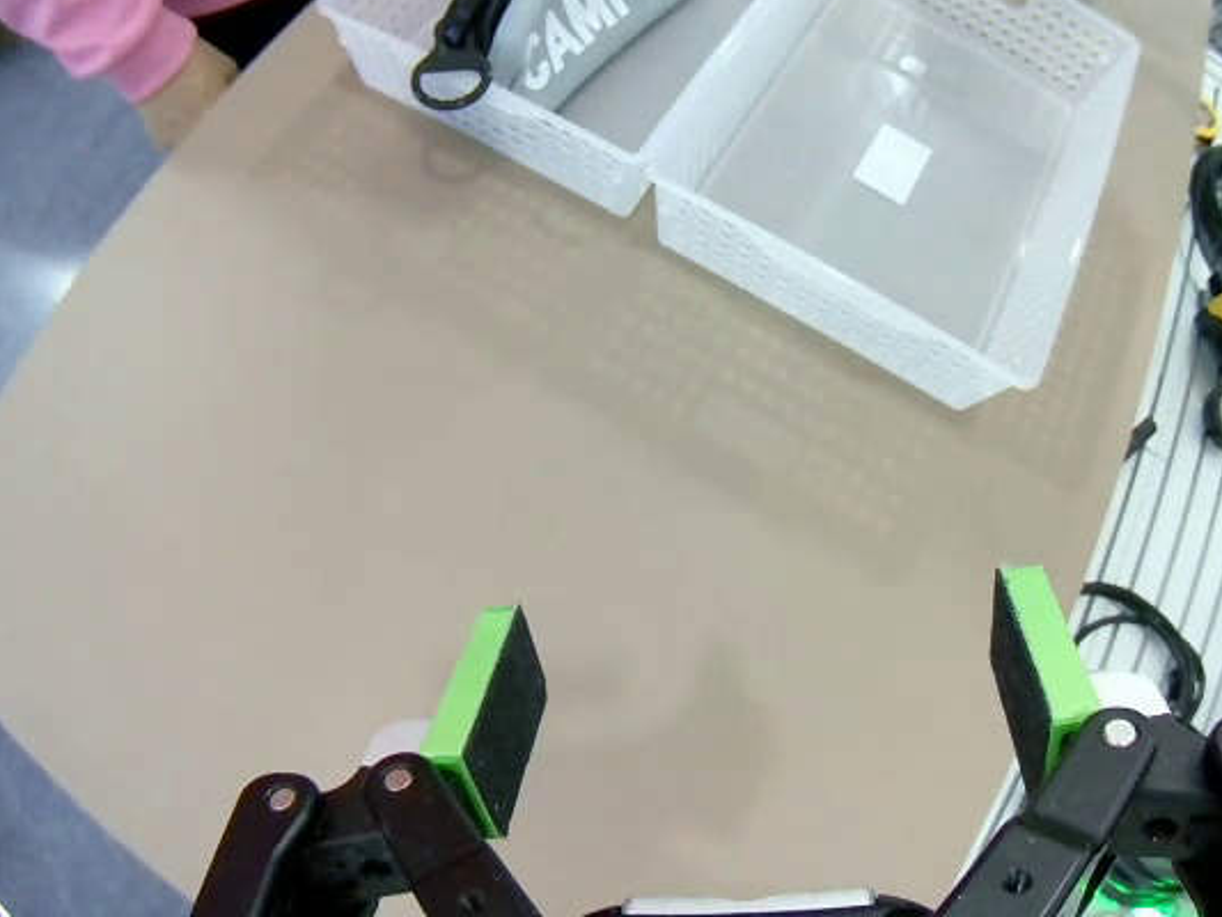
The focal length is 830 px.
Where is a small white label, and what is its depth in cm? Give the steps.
Pixel: (897, 159)
Edges: (867, 150), (917, 177)
Apparent size = sqrt((917 - 867)^2 + (177 - 150)^2) = 57 px
Physical size ≈ 3.5 cm
Depth = focal length * physical size / apparent size = 830 * 3.5 / 57 = 51.0 cm
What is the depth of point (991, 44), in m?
0.526
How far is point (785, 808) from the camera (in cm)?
36.2
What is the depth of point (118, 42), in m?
0.453
